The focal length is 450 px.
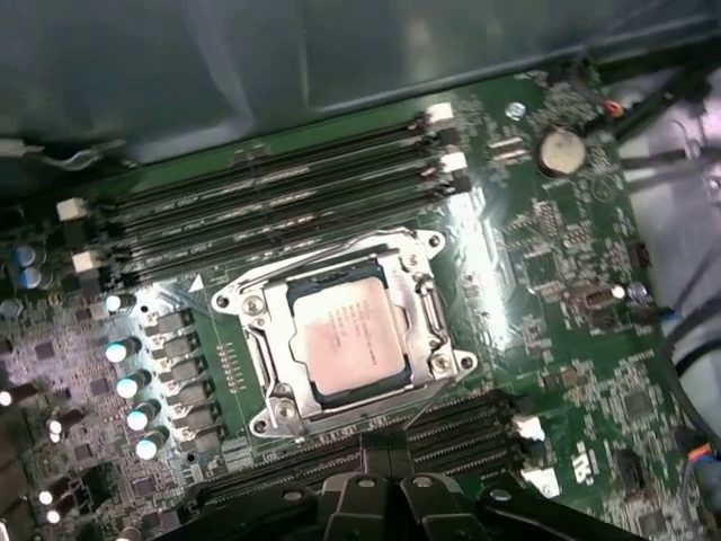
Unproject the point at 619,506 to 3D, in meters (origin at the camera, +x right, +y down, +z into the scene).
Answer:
(0.124, 0.110, 0.209)

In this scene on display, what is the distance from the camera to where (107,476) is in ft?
0.609

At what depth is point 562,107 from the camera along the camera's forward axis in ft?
0.664

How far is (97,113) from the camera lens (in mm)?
137

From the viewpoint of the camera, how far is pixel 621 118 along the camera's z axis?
215 mm

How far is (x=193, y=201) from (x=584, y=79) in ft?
0.598

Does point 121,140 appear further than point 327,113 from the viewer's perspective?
No

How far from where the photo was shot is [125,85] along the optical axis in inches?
4.92

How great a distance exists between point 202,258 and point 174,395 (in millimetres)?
59

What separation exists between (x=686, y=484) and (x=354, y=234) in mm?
199

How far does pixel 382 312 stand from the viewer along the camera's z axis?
188mm

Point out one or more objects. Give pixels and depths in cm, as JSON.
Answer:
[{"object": "cpu cover", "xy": [425, 310], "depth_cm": 19.2}]

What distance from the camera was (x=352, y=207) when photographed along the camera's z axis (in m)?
0.192

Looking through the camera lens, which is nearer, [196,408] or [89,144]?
[89,144]

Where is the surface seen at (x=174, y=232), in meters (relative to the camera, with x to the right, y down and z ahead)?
(-0.076, -0.018, 0.185)

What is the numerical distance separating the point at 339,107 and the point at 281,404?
0.125 m

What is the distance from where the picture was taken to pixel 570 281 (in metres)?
0.204

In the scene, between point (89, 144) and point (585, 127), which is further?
point (585, 127)
